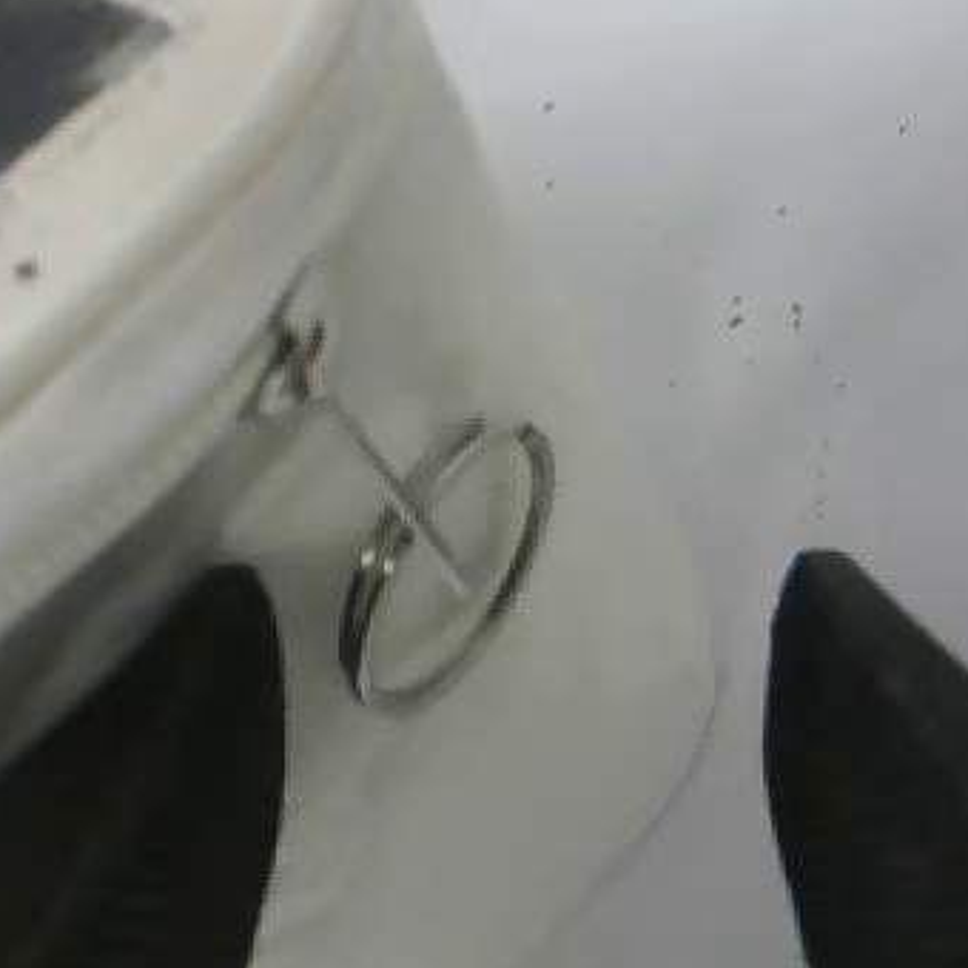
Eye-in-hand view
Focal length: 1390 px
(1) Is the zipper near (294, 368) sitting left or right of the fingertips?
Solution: left
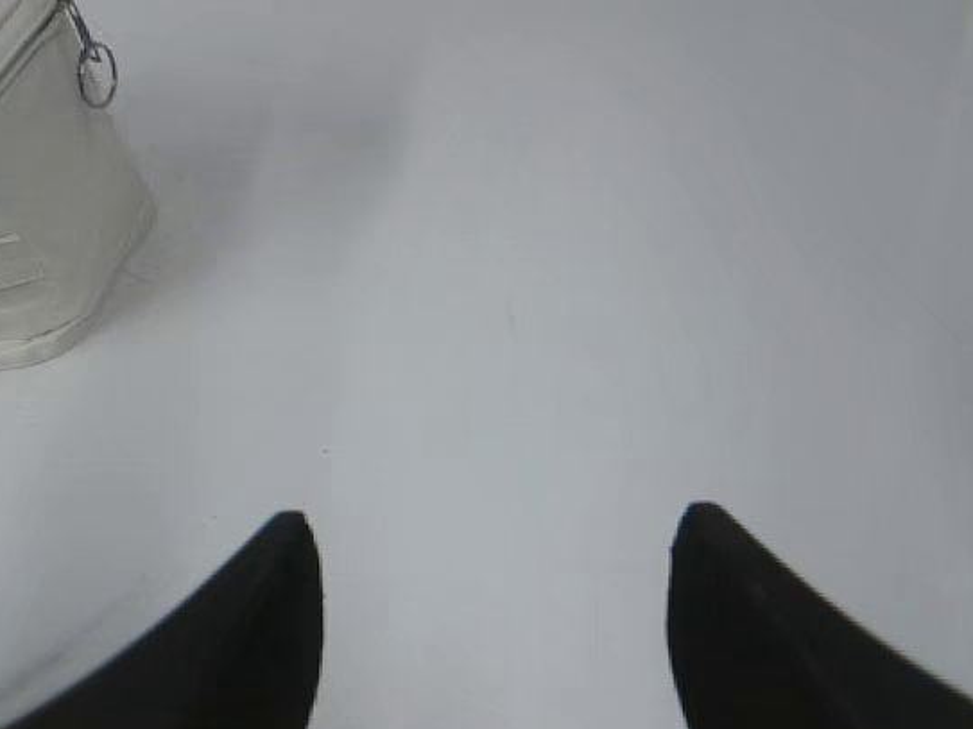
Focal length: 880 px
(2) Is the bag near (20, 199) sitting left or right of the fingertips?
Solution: left
